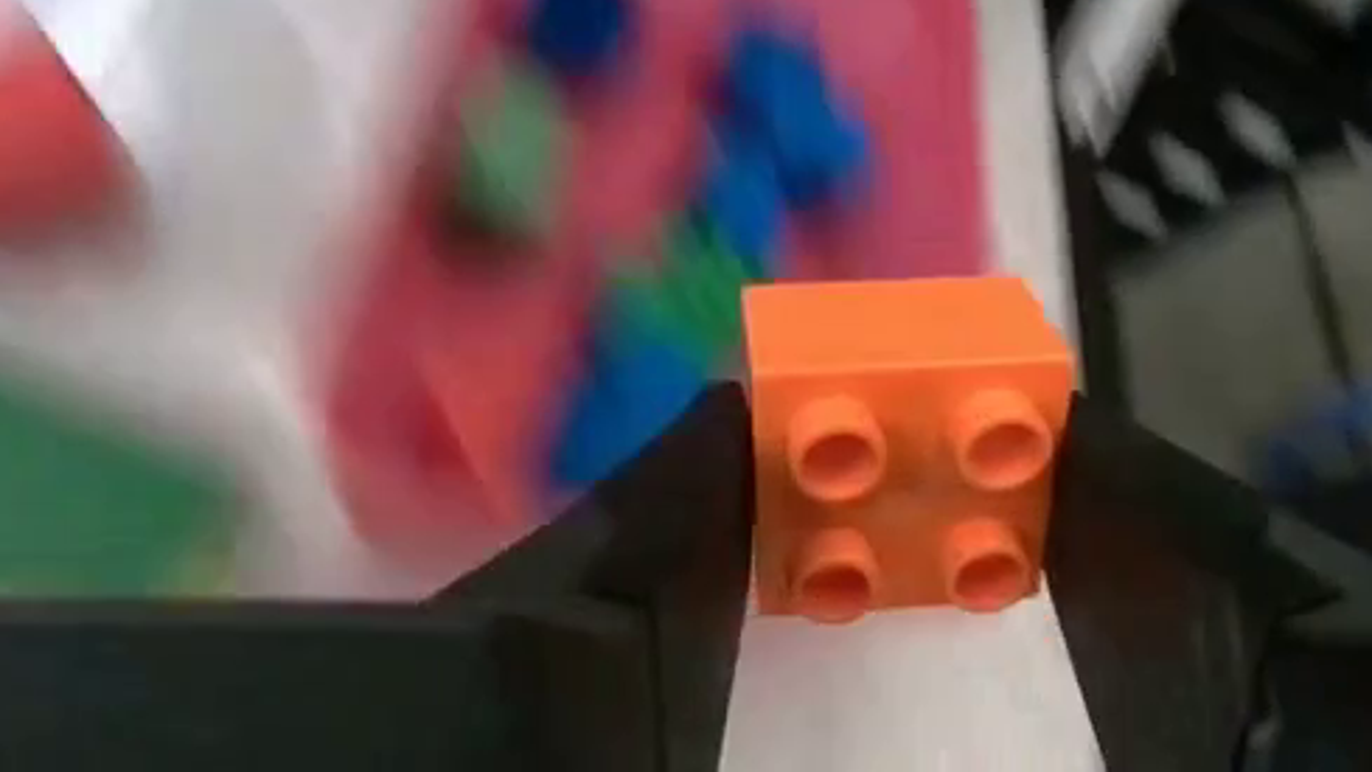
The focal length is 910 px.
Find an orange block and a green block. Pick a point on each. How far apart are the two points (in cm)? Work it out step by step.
Orange block: at (907, 369), depth ≈ 8.7 cm
Green block: at (509, 124), depth ≈ 19.8 cm
Difference across the image ≈ 8.3 cm
Depth difference = 19.8 − 8.7 = 11.1 cm
Total distance = √(difference across the image² + depth difference²) = √(8.3² + 11.1²) = 13.9 cm
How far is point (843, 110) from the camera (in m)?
0.257
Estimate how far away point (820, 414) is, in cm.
8.7
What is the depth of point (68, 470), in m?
0.120
